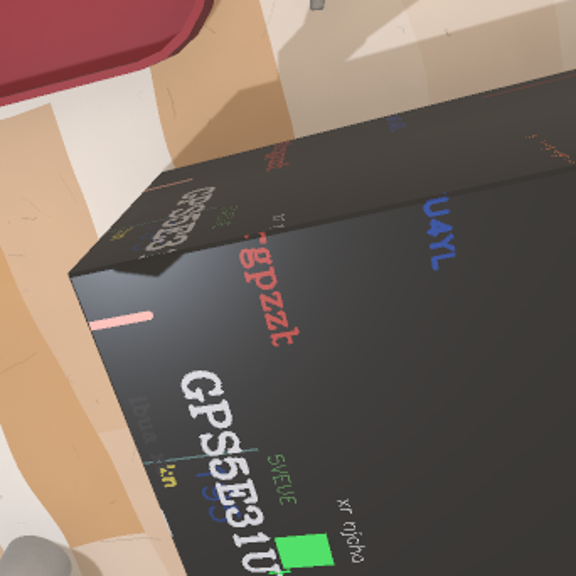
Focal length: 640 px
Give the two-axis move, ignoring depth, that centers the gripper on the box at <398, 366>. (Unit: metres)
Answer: right 0.027 m, up 0.008 m
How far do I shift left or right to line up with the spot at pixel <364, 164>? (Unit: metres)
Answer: right 0.024 m
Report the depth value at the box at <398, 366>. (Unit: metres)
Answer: approx. 0.128 m
